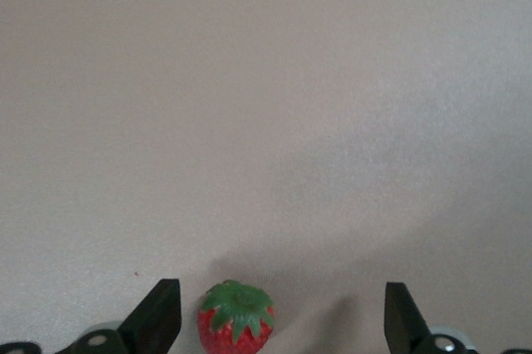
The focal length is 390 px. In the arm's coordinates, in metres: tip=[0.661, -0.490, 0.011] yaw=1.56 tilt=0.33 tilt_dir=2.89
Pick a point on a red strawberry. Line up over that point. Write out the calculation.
Red strawberry: at (236, 310)
Spot straight below the gripper: (282, 303)
Gap right in the picture ≈ -0.019 m
Gap up in the picture ≈ 0.000 m
Picture right, in the arm's axes = (cos(yaw), sin(yaw)) = (cos(1.56), sin(1.56)) = (0.011, 1.000)
Picture up, in the arm's axes = (-sin(yaw), cos(yaw)) = (-1.000, 0.011)
Move = gap right × picture right + gap up × picture up = -0.019 × (0.011, 1.000) + 0.000 × (-1.000, 0.011) = (0.000, -0.019) m
Target = tip + move = (0.661, -0.490) + (0.000, -0.019) = (0.661, -0.509) m
Length of the move = √(0.000² + (-0.019)²) = 0.019 m
Already lined up (within 0.02 m)? 0.019 < 0.02, so yes
